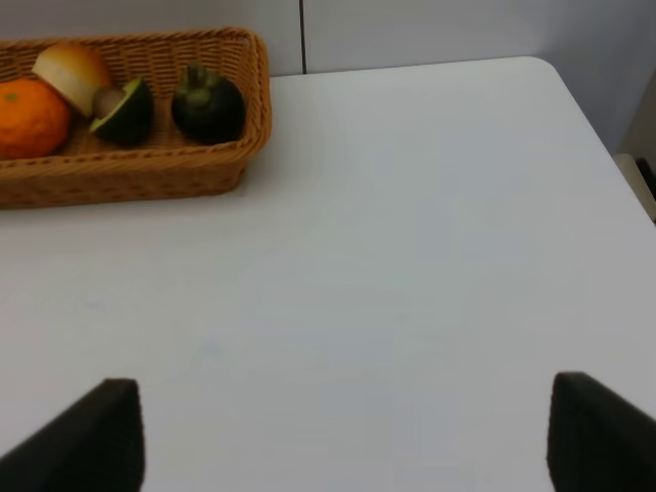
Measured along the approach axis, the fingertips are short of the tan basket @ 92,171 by 36.5 cm.
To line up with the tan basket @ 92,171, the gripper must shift left.
